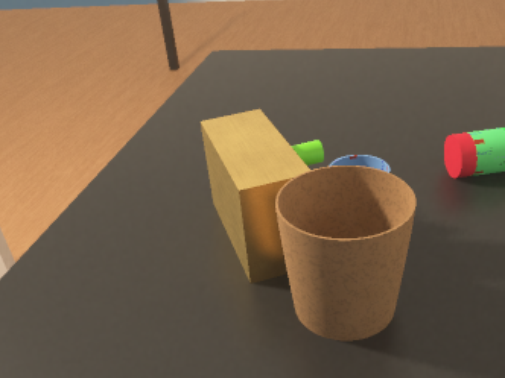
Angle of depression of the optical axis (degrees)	31
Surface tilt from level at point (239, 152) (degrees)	0
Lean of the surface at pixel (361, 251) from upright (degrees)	4
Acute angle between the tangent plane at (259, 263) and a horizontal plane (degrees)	90
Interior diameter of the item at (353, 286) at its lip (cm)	8.9
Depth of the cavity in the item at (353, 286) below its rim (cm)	9.2
